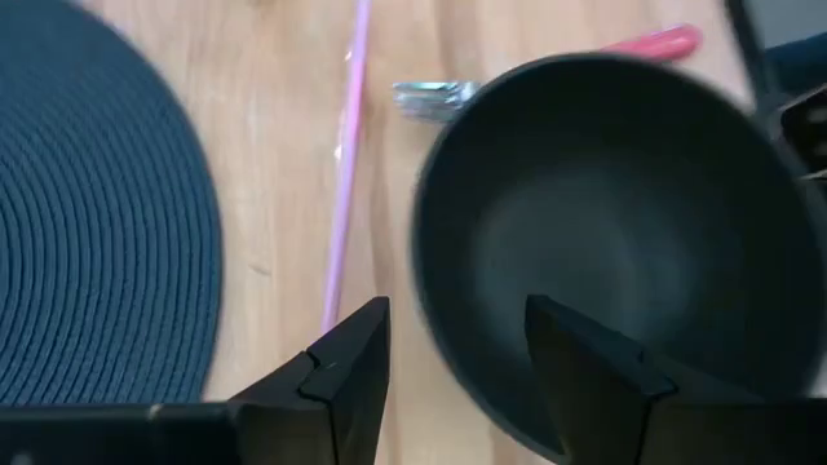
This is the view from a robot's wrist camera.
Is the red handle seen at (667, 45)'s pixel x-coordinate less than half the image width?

No

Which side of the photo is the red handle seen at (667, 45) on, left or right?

Right

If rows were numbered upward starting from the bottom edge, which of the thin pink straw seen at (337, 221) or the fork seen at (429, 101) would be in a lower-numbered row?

The thin pink straw

